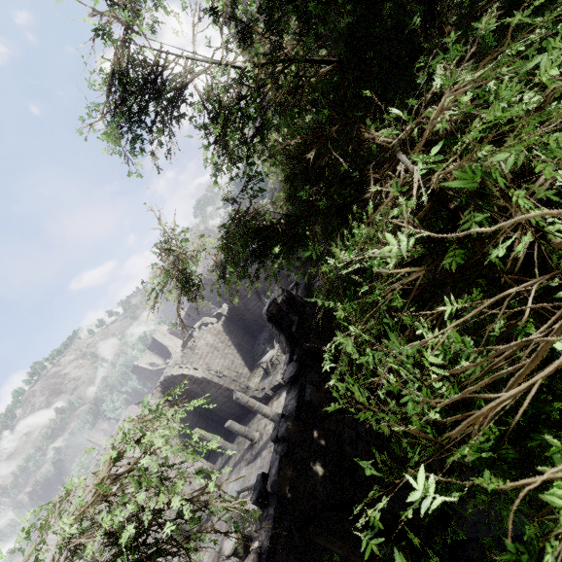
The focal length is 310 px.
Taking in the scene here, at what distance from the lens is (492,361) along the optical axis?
933mm

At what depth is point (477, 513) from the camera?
6981 mm

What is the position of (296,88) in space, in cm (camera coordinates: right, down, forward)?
(19, -257, 423)

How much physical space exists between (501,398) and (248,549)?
9.07 metres

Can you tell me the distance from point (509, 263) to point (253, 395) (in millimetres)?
22436

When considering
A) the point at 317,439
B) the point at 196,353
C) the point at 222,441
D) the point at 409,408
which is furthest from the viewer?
the point at 196,353

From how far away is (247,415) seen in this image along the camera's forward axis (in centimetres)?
2401

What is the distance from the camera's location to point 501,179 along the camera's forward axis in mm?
1107

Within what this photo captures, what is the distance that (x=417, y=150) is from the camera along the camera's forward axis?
89.1 inches

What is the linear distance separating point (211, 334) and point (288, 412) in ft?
79.0

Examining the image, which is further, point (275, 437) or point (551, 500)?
point (275, 437)

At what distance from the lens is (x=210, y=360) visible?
93.5ft

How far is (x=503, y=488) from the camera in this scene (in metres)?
0.74

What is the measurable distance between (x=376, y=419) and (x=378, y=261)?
7649 millimetres

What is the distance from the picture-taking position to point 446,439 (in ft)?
3.05

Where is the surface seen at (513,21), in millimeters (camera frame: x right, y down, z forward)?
(1047, -1165, 1429)

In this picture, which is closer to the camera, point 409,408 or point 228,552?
point 409,408

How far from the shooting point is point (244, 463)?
1946cm

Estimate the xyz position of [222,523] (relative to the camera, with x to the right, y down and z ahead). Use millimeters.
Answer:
(-3243, 13276, 16735)

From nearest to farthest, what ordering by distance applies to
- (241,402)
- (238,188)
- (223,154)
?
1. (223,154)
2. (241,402)
3. (238,188)

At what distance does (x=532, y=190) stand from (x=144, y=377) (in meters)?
51.6

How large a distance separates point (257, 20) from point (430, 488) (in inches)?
164

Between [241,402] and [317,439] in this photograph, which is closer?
[317,439]
